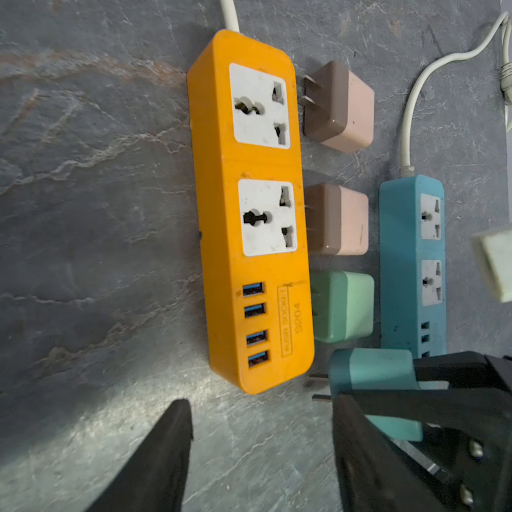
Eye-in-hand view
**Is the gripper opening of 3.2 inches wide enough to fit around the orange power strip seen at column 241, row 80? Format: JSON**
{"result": true}

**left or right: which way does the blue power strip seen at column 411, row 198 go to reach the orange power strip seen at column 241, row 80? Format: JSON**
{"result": "left"}

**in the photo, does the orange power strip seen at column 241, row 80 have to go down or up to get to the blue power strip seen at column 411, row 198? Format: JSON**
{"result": "down"}

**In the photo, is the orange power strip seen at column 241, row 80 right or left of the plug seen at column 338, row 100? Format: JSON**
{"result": "left"}

